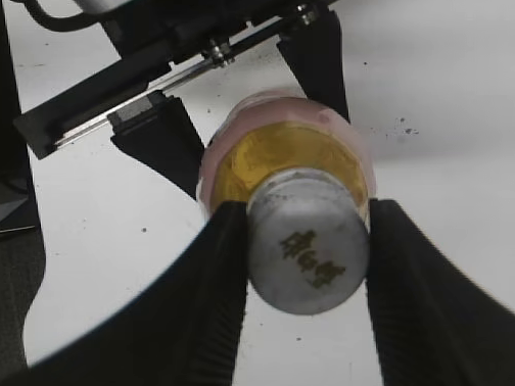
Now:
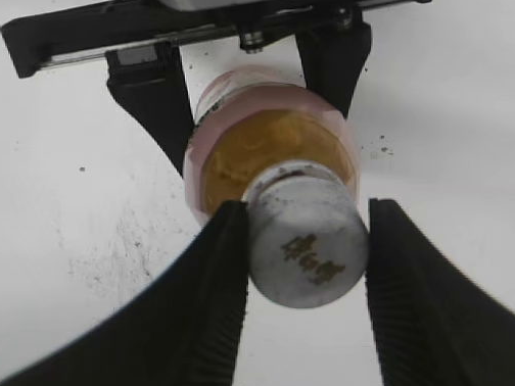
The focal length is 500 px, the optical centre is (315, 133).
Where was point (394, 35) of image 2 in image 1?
[381, 23]
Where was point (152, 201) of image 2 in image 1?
hidden
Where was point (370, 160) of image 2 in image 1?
[398, 145]
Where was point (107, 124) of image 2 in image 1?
[153, 183]
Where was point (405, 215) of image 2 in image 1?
on the gripper
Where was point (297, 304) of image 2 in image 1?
moved
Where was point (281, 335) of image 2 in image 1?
[370, 336]
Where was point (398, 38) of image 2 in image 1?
[385, 25]
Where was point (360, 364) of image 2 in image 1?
hidden
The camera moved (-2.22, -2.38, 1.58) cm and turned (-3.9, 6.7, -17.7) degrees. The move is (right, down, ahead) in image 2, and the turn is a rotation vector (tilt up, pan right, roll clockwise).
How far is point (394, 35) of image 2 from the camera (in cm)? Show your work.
Same point in image 1: (381, 23)
Lens distortion: small
With the camera's turn undone = (381, 23) rotated by (3.9, -6.7, 17.7) degrees = (359, 5)
Parallax in x = 359 − 394 = -35 px
Pixels from centre = 359 − 315 = 44 px
Depth = (focal length × move right − pixels from centre × move ahead) ÷ parallax = (500 × (-2.22) − 44 × 1.58) ÷ (-35) = (-1110 − 69.52) ÷ (-35) = -1179.52 ÷ (-35) = 33.7 cm
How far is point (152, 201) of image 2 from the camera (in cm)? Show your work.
Same point in image 1: hidden, so can't triangulate
Depth by eye ≈ 33.0 cm
